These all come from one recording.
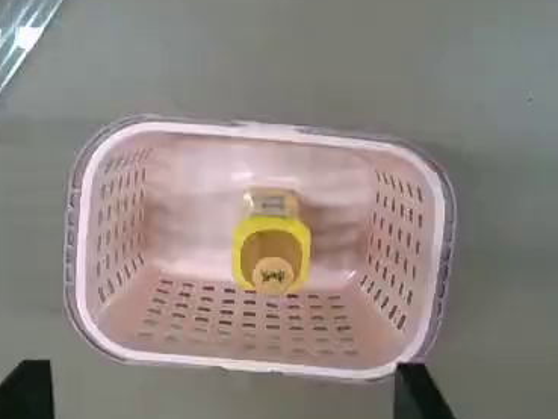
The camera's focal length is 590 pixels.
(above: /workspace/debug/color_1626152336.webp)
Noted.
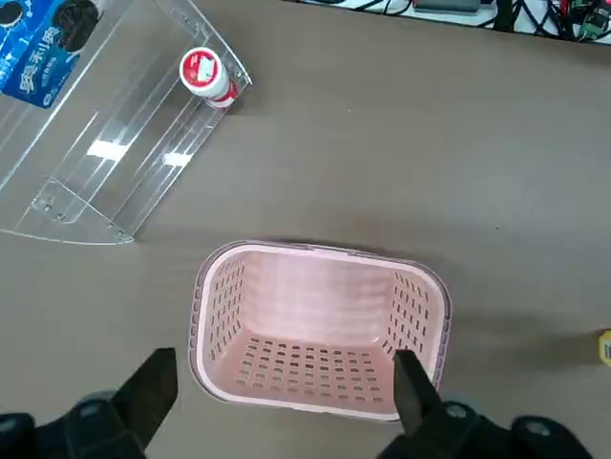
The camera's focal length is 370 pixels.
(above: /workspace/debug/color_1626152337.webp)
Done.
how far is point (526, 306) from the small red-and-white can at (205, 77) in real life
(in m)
0.597 m
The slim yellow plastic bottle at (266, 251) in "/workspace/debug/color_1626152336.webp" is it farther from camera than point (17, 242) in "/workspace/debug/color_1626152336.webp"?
no
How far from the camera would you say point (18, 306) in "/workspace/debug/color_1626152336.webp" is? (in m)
0.637 m
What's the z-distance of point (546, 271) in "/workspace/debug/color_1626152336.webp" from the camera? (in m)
0.657 m
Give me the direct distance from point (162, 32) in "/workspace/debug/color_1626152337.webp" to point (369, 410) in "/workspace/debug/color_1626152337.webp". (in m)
0.610 m
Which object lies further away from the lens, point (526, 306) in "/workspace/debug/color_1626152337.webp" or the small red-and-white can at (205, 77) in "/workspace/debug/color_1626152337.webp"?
point (526, 306) in "/workspace/debug/color_1626152337.webp"
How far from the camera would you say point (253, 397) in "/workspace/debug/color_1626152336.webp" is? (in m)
0.668 m
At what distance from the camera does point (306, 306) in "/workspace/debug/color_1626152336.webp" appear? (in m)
0.601 m
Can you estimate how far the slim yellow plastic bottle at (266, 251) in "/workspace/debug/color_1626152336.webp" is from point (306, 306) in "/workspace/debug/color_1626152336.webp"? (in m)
0.182 m
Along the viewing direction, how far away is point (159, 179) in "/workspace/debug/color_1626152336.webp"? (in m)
0.611 m
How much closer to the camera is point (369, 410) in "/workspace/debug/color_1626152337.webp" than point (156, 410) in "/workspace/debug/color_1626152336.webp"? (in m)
0.215 m
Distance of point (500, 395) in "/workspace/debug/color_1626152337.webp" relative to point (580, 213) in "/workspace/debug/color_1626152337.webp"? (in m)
0.327 m
